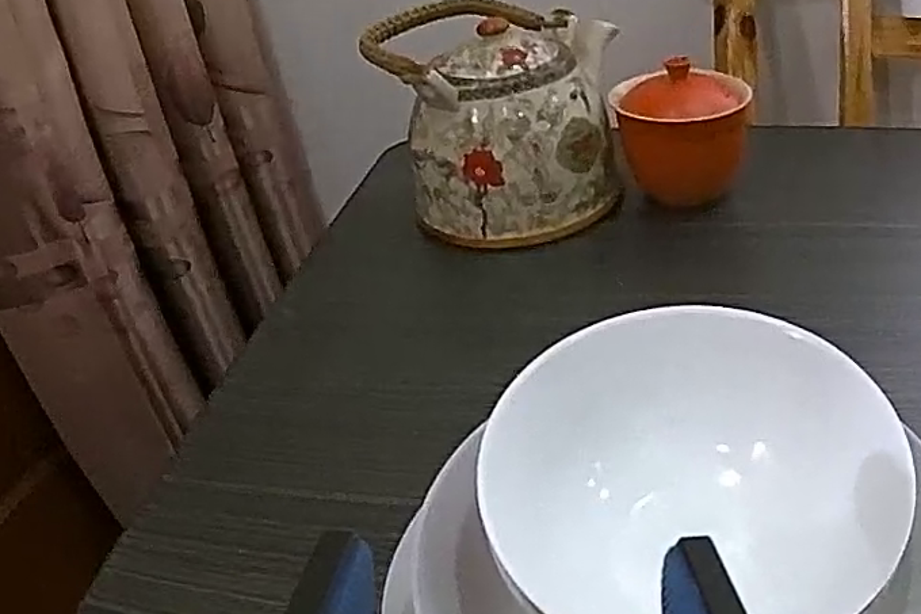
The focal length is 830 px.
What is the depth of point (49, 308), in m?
0.750
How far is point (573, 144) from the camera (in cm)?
48.0
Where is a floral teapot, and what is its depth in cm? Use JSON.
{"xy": [509, 130], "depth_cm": 46.9}
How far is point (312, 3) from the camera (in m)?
0.861
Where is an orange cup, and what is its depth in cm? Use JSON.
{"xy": [681, 125], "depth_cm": 46.6}
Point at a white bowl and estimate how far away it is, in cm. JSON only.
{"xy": [667, 424], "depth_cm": 22.2}
